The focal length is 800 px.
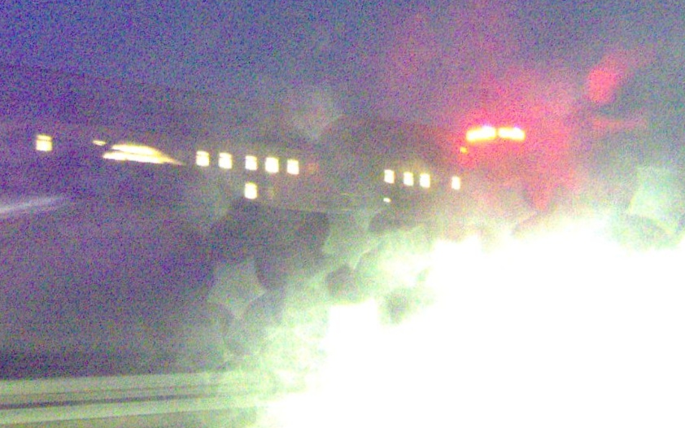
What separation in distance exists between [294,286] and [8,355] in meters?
2.93

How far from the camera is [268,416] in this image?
737cm

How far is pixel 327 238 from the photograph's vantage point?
8377mm

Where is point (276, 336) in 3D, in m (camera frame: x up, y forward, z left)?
(-1.17, 7.90, 0.67)

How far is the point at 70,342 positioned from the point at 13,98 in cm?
201

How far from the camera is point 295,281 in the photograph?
807cm

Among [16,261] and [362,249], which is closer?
[16,261]

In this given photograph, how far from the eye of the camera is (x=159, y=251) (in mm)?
7118

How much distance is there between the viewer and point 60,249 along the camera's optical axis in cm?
651

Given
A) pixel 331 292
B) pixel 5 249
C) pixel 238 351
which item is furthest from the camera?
pixel 331 292

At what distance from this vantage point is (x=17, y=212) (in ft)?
20.7

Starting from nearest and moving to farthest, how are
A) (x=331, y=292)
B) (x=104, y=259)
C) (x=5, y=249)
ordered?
(x=5, y=249) < (x=104, y=259) < (x=331, y=292)

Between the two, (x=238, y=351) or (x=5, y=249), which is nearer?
(x=5, y=249)

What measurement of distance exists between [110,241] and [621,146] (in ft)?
65.7

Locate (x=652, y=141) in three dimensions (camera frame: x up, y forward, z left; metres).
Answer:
(1.84, 23.61, -8.31)

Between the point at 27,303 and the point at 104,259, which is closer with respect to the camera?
the point at 27,303

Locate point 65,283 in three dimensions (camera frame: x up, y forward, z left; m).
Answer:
(-0.56, 6.56, 2.36)

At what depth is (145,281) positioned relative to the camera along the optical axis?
701 cm

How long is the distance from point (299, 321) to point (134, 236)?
6.65ft

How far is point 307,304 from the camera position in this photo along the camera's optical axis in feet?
26.8

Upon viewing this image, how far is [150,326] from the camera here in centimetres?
702

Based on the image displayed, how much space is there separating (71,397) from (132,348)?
3.95 ft

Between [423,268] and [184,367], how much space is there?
12.6 ft
